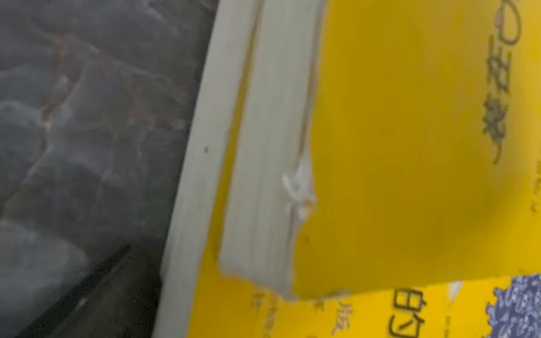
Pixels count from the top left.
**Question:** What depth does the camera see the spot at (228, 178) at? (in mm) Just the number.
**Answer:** 87

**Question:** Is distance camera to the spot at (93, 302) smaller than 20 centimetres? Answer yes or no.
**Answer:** yes

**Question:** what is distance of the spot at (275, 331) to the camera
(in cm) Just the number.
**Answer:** 9.9

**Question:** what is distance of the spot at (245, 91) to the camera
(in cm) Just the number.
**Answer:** 8.6

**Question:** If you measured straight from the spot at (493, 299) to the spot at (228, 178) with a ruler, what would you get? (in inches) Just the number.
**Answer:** 4.7

